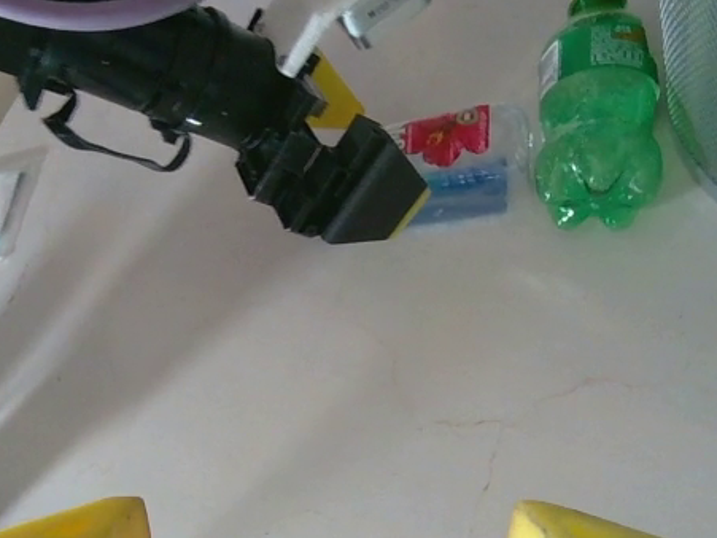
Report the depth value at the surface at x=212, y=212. About 49.5 centimeters.
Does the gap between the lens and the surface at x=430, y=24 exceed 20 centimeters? Yep.
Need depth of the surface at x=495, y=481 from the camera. About 31.9 centimeters.
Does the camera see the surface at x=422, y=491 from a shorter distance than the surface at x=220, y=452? Yep.
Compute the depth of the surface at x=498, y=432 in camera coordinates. About 33.0 centimeters.
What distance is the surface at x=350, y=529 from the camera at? About 33.7 centimeters.
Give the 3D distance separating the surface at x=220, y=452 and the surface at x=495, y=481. About 17.5 centimeters.
